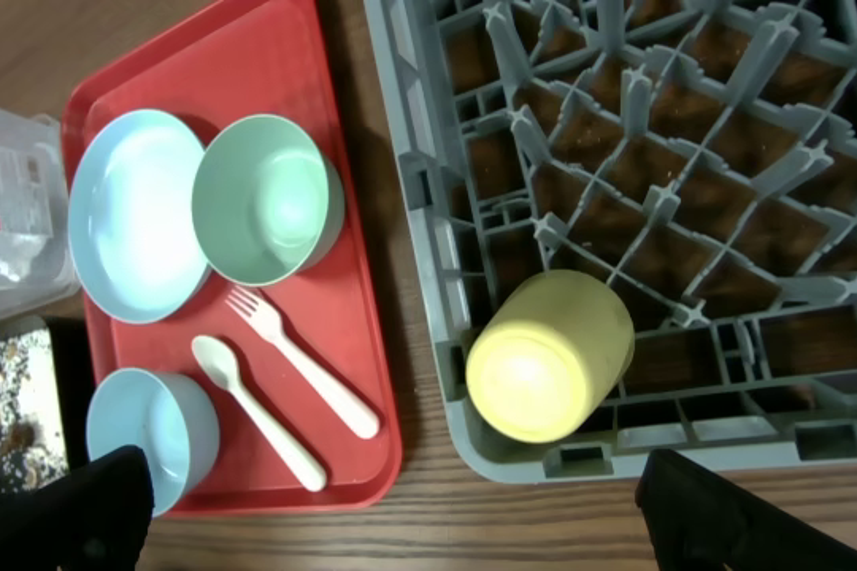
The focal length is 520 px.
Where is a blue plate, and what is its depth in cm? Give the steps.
Position in the image: (138, 259)
Endpoints: (132, 113), (141, 322)
Size in pixels = √((141 − 132)² + (322 − 113)²) = 209 px
Physical size ≈ 18.5 cm
Depth = focal length × physical size / size in pixels = 520 × 18.5 / 209 = 46.0 cm
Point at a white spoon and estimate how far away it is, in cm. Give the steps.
Position in the image: (216, 357)
Endpoints: (198, 336), (318, 490)
Size in pixels = √((318 − 198)² + (490 − 336)²) = 195 px
Physical size ≈ 15.8 cm
Depth = focal length × physical size / size in pixels = 520 × 15.8 / 195 = 42.1 cm
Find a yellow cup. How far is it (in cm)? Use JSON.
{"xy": [551, 354], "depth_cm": 21.7}
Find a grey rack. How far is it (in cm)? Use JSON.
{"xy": [653, 143], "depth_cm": 29.4}
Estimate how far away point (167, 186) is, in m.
0.452
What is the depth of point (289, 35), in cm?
40.1
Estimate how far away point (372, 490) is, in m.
0.361
